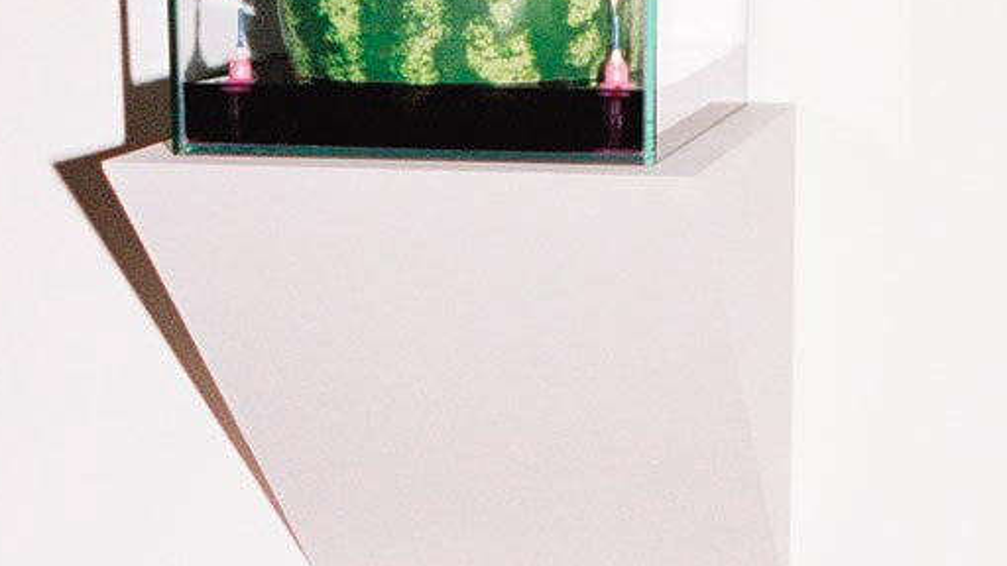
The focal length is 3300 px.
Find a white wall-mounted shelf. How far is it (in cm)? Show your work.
Pixel: (506, 356)
Edge pixels: (144, 248), (787, 421)
Size in the image = √((787 - 144)² + (421 - 248)²) = 666 px
Physical size ≈ 39.9 cm
Distance from the camera = focal length × physical size / size in the image = 3300 × 39.9 / 666 = 197.7 cm
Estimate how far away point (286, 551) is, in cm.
224.8
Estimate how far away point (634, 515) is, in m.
2.08
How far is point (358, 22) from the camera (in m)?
1.88
